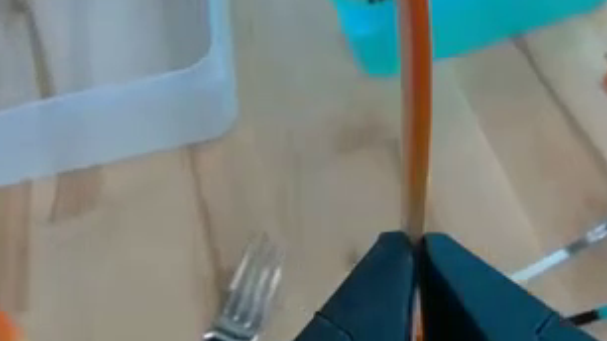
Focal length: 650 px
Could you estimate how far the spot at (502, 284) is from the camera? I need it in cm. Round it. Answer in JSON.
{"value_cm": 8}
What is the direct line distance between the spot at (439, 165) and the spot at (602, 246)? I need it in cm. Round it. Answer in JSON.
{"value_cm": 9}
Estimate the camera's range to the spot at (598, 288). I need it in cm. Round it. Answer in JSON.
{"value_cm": 29}
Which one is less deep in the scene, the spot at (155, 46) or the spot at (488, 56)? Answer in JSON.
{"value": "spot at (488, 56)"}
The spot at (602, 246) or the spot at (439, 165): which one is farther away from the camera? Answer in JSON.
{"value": "spot at (439, 165)"}
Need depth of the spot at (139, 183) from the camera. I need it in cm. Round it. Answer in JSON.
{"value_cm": 39}
